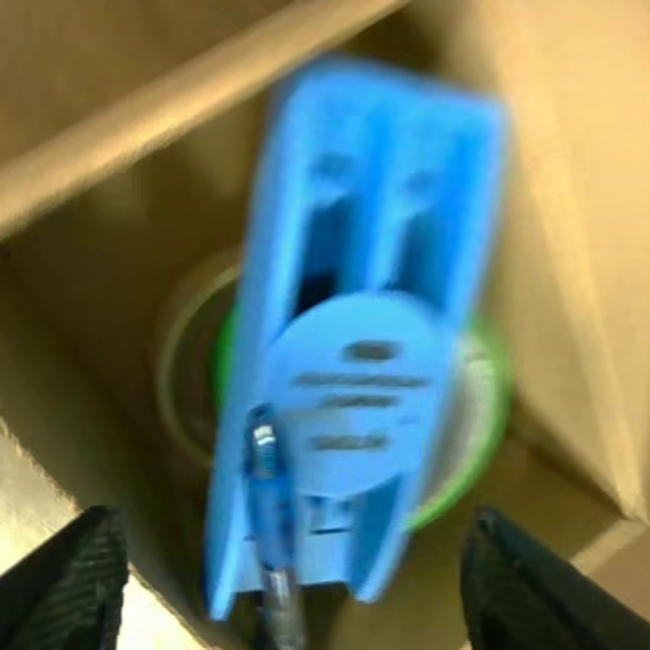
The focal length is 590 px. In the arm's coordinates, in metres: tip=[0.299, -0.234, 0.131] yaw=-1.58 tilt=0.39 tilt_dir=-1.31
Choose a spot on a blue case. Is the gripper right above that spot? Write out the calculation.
Blue case: at (381, 159)
Spot straight below the gripper: (159, 292)
Offset right in the image ~ 0.040 m
Offset up in the image ~ 0.054 m
Image right, in the arm's axes = (cos(yaw), sin(yaw)) = (cos(-1.58), sin(-1.58)) = (-0.009, -1.000)
Image up, in the arm's axes = (-sin(yaw), cos(yaw)) = (1.000, -0.009)
Move = offset right * image right + offset up * image up = 0.040 * (-0.009, -1.000) + 0.054 * (1.000, -0.009) = (0.054, -0.040) m
Target = tip + move = (0.299, -0.234) + (0.054, -0.040) = (0.353, -0.274) m
Length of the move = sqrt(0.054**2 + (-0.040)**2) = 0.067 m
Lined up (within 0.02 m)? 0.067 >= 0.02, so no
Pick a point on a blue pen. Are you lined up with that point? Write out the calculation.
Blue pen: at (269, 475)
Spot straight below the gripper: (159, 292)
Offset right in the image ~ 0.011 m
Offset up in the image ~ -0.020 m
Image right, in the arm's axes = (cos(yaw), sin(yaw)) = (cos(-1.58), sin(-1.58)) = (-0.009, -1.000)
Image up, in the arm's axes = (-sin(yaw), cos(yaw)) = (1.000, -0.009)
Move = offset right * image right + offset up * image up = 0.011 * (-0.009, -1.000) + (-0.020) * (1.000, -0.009) = (-0.020, -0.011) m
Target = tip + move = (0.299, -0.234) + (-0.020, -0.011) = (0.279, -0.245) m
Length of the move = sqrt((-0.020)**2 + (-0.011)**2) = 0.023 m
Lined up (within 0.02 m)? 0.023 >= 0.02, so no
